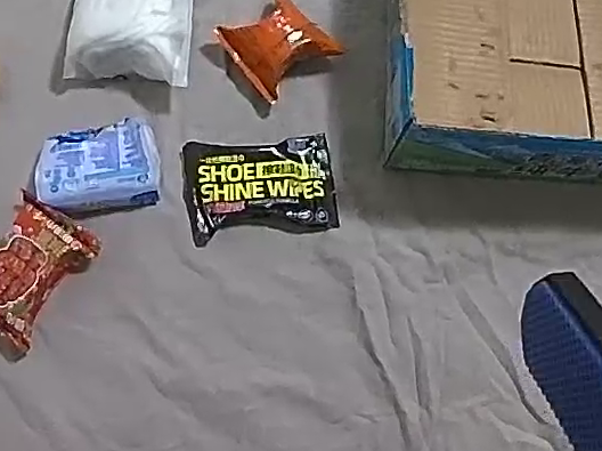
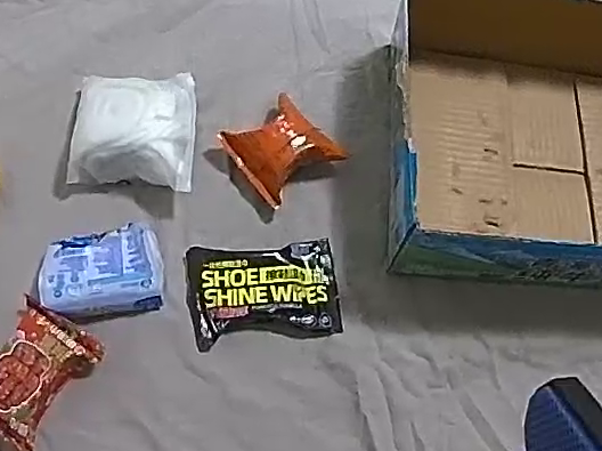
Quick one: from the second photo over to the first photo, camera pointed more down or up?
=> Down
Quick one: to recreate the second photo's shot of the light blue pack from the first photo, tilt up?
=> Yes
